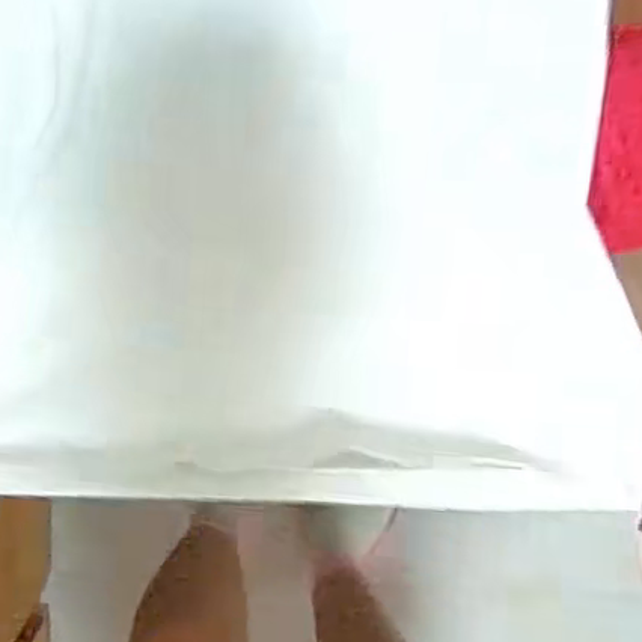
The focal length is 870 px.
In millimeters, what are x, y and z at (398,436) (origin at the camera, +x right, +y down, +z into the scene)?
(45, 69, 539)

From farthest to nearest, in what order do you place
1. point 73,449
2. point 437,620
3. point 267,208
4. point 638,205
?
point 437,620, point 638,205, point 267,208, point 73,449

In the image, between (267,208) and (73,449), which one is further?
(267,208)

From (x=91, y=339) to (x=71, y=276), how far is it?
0.139 feet

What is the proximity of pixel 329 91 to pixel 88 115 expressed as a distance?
166mm

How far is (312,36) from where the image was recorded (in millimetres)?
596

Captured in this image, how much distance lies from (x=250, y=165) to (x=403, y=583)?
2.065 feet

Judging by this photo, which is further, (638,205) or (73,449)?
(638,205)

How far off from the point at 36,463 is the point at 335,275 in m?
0.229

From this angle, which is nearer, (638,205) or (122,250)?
(122,250)

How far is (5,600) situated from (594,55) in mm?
720

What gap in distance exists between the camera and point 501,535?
985 millimetres

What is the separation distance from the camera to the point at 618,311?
0.559 metres

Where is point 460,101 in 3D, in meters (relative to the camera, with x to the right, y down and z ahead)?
(0.093, -0.151, 0.610)

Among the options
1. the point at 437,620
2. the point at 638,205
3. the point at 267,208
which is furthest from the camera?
the point at 437,620

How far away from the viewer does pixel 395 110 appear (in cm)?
60.9

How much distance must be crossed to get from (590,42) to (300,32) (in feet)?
0.618

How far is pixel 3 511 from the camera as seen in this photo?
32.22 inches

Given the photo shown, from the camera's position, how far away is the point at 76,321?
54.3 cm

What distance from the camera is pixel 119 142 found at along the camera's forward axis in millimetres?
545

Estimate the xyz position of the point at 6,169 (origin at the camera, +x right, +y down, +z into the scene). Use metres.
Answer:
(-0.200, -0.097, 0.532)

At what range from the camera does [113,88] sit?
1.771 ft

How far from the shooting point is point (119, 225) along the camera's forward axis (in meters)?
0.550
